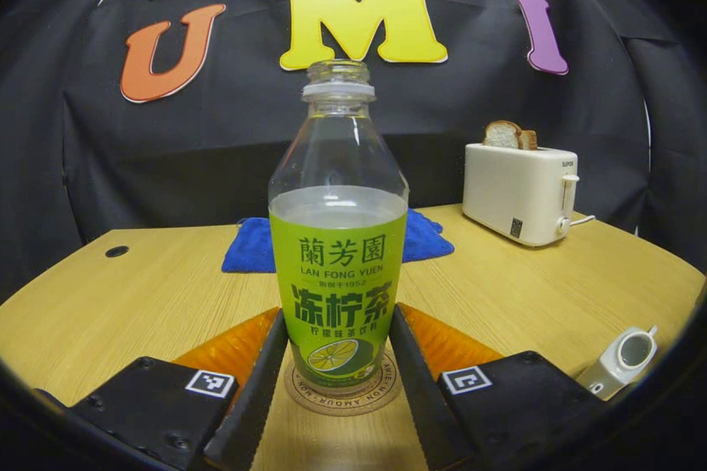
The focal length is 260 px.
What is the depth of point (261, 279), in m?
0.302
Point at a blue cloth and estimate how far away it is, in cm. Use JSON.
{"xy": [247, 257], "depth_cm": 34.5}
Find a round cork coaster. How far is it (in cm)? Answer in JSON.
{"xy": [377, 390], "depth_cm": 12.5}
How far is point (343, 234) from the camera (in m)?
0.088
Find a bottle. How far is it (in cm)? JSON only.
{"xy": [336, 186], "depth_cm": 9.1}
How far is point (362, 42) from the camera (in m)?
0.432
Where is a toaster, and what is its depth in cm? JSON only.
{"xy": [521, 180], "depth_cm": 29.9}
